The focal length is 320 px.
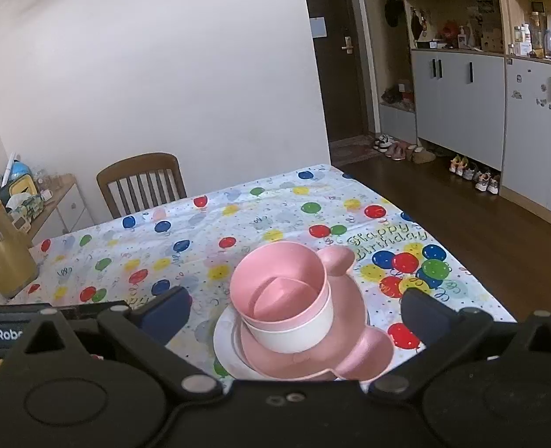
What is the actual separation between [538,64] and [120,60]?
221.5 centimetres

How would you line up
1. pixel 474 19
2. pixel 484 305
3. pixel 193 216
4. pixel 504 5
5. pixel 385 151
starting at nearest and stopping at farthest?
pixel 484 305
pixel 193 216
pixel 504 5
pixel 474 19
pixel 385 151

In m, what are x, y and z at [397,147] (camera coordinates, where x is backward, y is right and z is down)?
(-2.862, 1.145, -0.716)

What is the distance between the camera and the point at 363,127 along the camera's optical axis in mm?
3412

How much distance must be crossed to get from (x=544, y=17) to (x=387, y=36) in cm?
180.3

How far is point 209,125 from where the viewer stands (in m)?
1.474

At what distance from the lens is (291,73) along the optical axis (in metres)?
1.459

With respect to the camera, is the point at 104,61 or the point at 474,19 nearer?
the point at 104,61

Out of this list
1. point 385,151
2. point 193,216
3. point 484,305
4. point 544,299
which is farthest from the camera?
point 385,151

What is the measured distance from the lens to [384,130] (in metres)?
3.217

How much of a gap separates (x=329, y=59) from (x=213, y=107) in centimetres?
209.3

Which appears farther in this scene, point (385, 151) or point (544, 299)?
point (385, 151)

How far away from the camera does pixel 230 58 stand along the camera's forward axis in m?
1.359

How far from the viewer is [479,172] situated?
2.080 metres

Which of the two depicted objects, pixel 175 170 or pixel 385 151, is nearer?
pixel 175 170

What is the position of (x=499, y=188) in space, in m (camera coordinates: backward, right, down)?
(-1.923, 1.587, -0.247)

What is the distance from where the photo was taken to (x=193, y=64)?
1.330 metres

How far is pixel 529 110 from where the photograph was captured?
4.718 feet

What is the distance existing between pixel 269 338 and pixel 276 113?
135.3 cm

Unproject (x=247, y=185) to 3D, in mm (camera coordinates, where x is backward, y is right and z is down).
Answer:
(-902, -80, -105)

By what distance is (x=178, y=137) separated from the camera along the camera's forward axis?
57.51 inches

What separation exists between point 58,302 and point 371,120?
3.335 m

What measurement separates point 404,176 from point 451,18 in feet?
4.792
